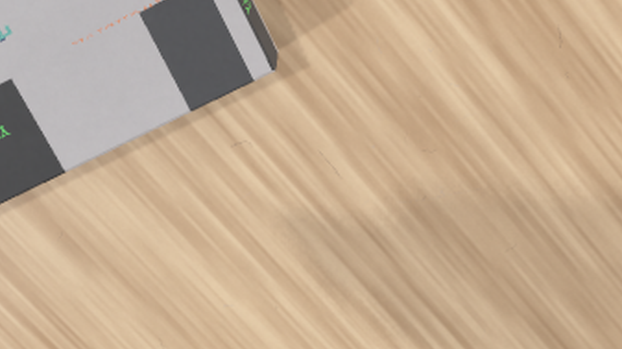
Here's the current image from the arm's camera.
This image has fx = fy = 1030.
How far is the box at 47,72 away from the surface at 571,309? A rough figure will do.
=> As the crow flies, the box at 47,72 to the surface at 571,309 is 18cm.
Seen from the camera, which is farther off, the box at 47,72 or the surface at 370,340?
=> Between the box at 47,72 and the surface at 370,340, the object deeper in the scene is the surface at 370,340.
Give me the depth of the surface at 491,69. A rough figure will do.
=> The distance from the camera to the surface at 491,69 comes out to 31cm.
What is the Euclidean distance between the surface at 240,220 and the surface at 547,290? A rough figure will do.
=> Between the surface at 240,220 and the surface at 547,290, the distance is 10cm.
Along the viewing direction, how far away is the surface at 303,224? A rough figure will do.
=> From the lens, the surface at 303,224 is about 32cm away.
